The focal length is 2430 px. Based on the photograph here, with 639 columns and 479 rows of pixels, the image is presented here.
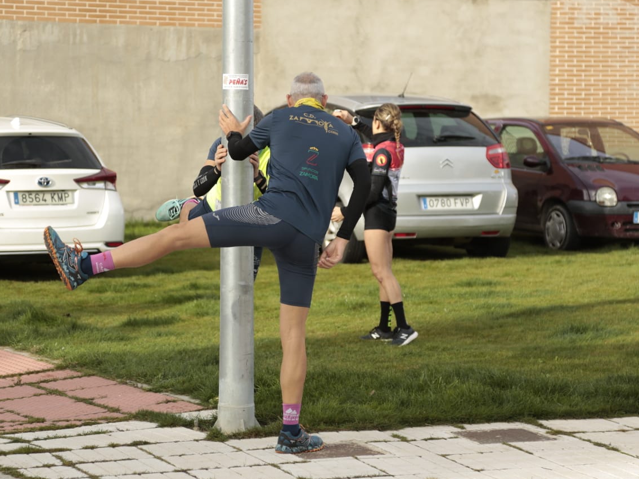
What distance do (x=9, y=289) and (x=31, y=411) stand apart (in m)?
10.8

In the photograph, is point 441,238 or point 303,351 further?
point 441,238

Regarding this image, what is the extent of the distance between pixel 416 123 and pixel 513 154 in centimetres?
559

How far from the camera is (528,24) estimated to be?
1650 inches

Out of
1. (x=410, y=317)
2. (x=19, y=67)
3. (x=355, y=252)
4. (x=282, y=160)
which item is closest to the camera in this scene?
(x=282, y=160)

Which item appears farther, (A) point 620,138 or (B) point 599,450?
(A) point 620,138

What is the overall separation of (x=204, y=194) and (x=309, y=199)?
214cm

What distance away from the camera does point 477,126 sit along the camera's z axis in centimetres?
2904

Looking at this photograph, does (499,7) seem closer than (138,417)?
No

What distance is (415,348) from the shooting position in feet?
59.9

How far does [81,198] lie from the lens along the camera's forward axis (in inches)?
978

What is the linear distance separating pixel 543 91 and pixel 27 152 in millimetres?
19140

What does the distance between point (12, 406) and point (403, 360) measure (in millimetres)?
3770

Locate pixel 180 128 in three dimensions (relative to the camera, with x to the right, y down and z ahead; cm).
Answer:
(-218, -174, 3807)

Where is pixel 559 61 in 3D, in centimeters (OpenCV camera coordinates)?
(420, -311, 4248)

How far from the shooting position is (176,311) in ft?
71.9

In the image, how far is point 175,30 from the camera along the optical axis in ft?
124

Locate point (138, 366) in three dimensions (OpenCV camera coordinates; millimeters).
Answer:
(-1198, 838, 16037)

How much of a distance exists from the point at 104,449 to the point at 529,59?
3073 centimetres

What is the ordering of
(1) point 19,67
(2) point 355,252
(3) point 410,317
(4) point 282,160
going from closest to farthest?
1. (4) point 282,160
2. (3) point 410,317
3. (2) point 355,252
4. (1) point 19,67

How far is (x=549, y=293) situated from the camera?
79.2 ft

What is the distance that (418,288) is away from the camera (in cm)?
2489

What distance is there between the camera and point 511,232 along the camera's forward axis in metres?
29.5
